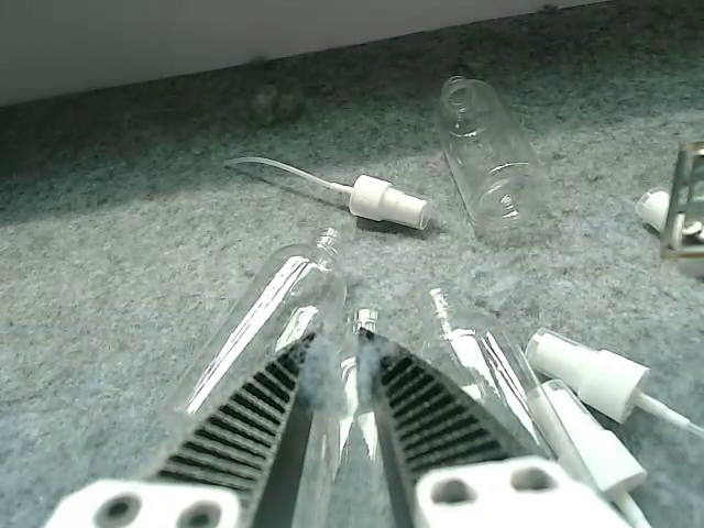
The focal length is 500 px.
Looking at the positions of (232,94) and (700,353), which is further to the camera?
(232,94)

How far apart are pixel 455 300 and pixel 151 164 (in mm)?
236

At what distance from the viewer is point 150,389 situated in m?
0.228

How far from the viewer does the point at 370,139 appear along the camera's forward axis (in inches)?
13.20

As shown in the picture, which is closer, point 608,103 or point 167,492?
point 167,492

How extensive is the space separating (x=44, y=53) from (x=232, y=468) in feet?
1.452

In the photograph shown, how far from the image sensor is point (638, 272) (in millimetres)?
238

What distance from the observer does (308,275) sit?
0.719ft

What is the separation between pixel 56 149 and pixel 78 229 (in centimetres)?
10.5

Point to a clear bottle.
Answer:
(361, 322)

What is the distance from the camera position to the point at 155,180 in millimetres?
334

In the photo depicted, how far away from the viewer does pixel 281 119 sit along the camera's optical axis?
362 millimetres

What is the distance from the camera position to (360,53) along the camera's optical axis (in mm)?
414

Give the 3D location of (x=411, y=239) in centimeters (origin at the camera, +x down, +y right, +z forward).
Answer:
(-1.3, 3.3, 27.0)

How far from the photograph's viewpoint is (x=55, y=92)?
0.428m

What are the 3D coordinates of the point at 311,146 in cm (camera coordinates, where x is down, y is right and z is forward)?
(-7.9, -2.8, 33.8)

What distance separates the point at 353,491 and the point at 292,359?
81 mm

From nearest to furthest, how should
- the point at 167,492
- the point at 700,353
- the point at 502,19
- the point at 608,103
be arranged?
the point at 167,492
the point at 700,353
the point at 608,103
the point at 502,19
